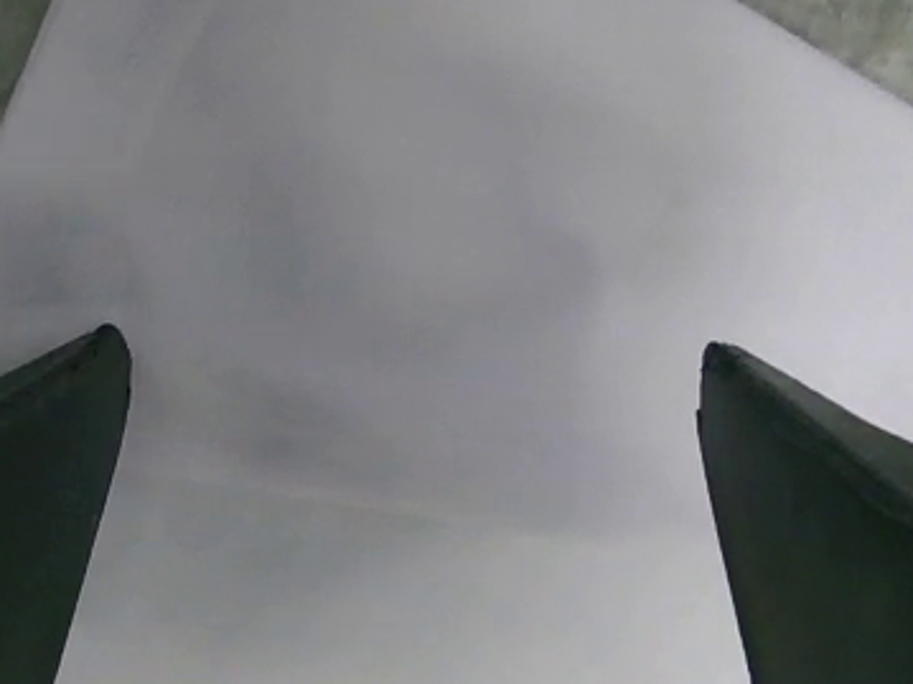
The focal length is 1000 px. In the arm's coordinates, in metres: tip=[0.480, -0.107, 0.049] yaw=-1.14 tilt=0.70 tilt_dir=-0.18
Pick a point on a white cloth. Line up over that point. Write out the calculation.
White cloth: at (415, 171)
Where the gripper would land: (341, 294)
Error right in the image ≈ 0.013 m
Error up in the image ≈ 0.021 m
Image right, in the arm's axes = (cos(yaw), sin(yaw)) = (cos(-1.14), sin(-1.14)) = (0.418, -0.909)
Image up, in the arm's axes = (-sin(yaw), cos(yaw)) = (0.909, 0.418)
Move = error right × image right + error up × image up = 0.013 × (0.418, -0.909) + 0.021 × (0.909, 0.418) = (0.025, -0.003) m
New position = tip + move = (0.480, -0.107) + (0.025, -0.003) = (0.505, -0.110) m
Distance to move = √(0.025² + (-0.003)²) = 0.025 m
Already lined up (within 0.02 m)? 0.025 ≥ 0.02, so no
